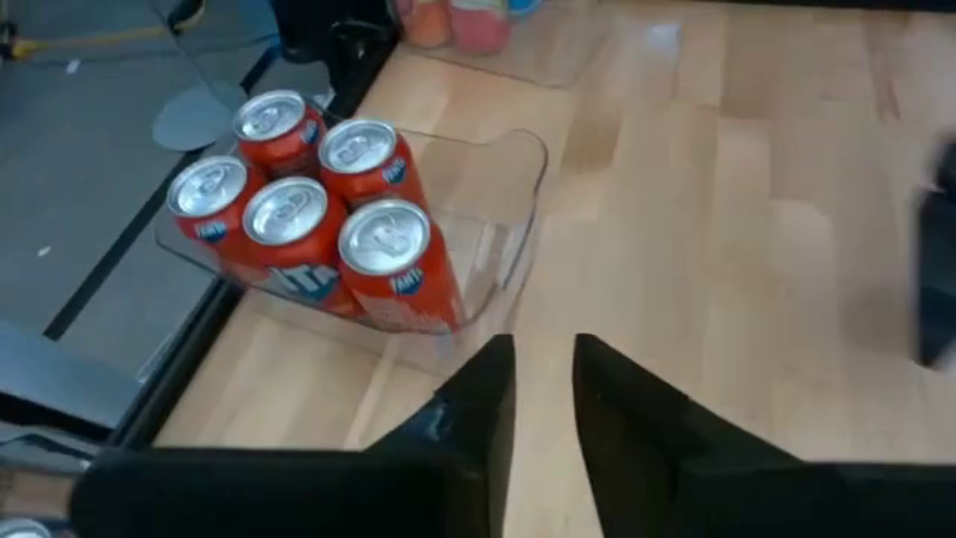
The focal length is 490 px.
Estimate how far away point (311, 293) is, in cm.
32.5
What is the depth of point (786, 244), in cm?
39.5
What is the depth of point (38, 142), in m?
2.019
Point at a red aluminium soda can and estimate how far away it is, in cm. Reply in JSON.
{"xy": [293, 217], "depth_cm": 29.6}
